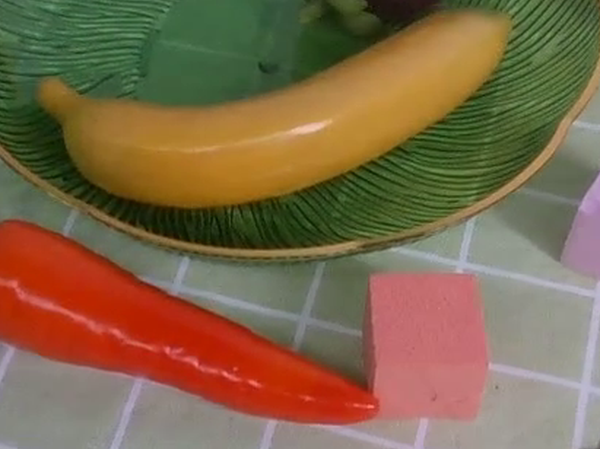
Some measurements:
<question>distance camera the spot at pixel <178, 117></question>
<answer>47.3 cm.</answer>
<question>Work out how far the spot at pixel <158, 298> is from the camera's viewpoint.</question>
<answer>44.7 cm.</answer>
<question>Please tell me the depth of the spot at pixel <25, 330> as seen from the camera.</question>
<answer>44.4 cm.</answer>
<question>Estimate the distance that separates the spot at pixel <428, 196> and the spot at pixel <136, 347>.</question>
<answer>13.1 cm.</answer>
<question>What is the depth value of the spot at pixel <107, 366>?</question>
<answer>44.8 cm.</answer>
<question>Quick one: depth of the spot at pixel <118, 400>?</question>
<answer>45.2 cm.</answer>
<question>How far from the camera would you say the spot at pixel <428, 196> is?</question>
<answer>50.4 cm.</answer>
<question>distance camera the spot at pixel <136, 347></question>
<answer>44.2 cm.</answer>
